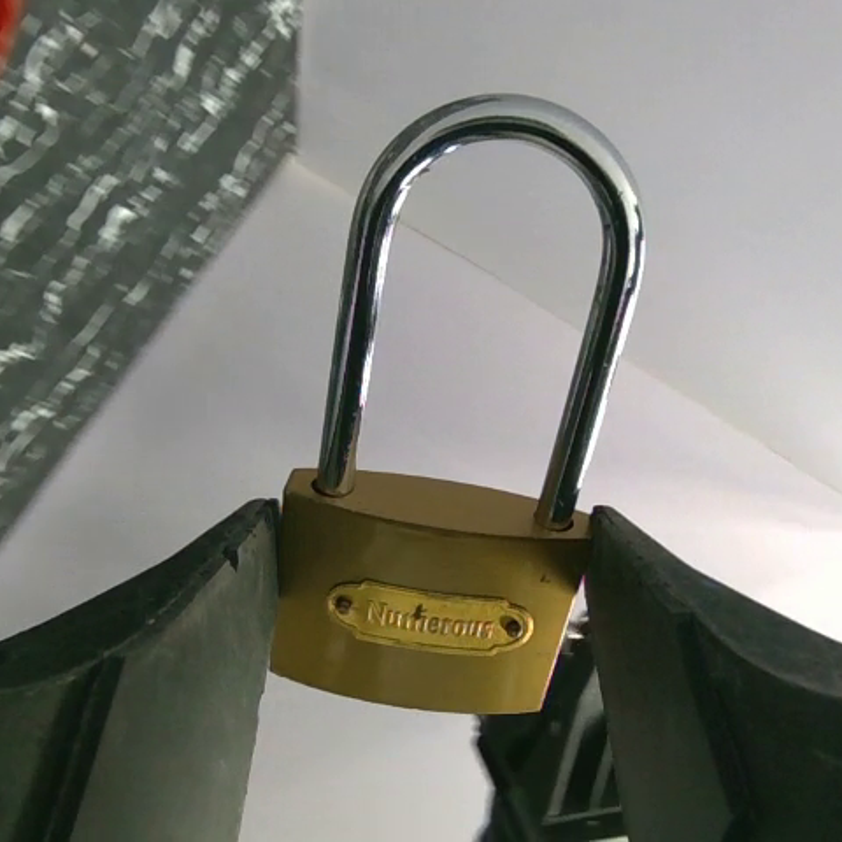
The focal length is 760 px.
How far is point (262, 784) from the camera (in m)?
0.790
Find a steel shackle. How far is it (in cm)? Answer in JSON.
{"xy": [500, 114], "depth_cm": 11.2}
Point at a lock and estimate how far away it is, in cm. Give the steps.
Position in the image: (432, 565)
Edge pixels: (403, 705), (516, 95)
Size in the image = sqrt((516 - 403)^2 + (705 - 95)^2) = 620 px
Real size: about 10.5 cm
Distance from the camera = focal length * real size / size in the image = 760 * 10.5 / 620 = 12.9 cm
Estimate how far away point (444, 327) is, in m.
0.962
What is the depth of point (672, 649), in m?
0.091
